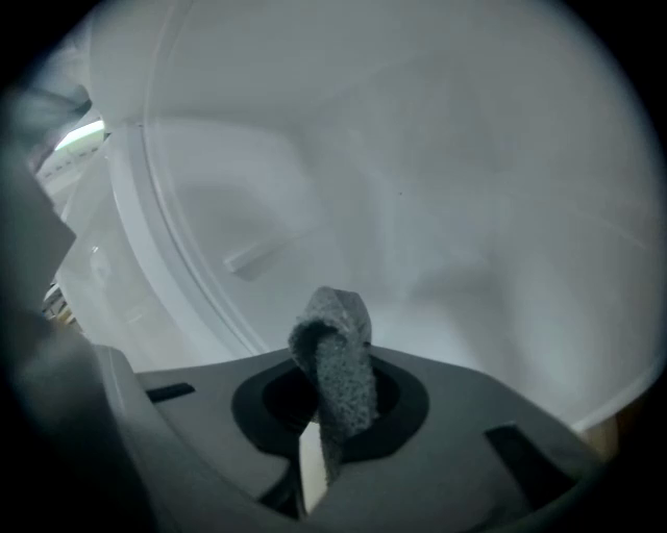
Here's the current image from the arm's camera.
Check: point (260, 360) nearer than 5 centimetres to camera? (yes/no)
No
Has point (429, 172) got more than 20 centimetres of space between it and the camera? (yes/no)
No
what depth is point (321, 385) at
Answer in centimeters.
6.8
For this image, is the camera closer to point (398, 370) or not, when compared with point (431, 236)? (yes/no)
Yes
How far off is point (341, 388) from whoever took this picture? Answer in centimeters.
6.4
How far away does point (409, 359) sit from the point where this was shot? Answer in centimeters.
6.9
